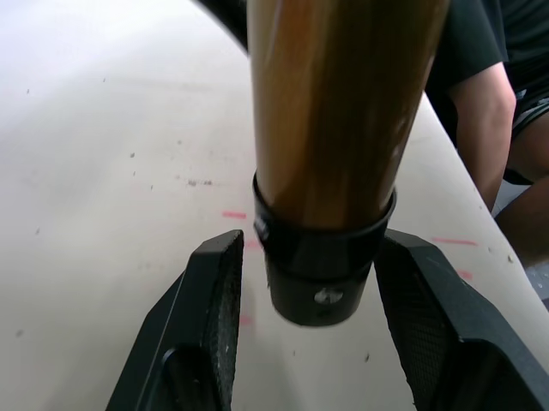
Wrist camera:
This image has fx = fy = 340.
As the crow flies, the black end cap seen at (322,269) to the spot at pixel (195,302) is 0.026 meters.
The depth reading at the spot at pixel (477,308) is 0.061 meters.
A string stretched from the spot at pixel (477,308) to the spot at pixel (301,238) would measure 0.035 meters.
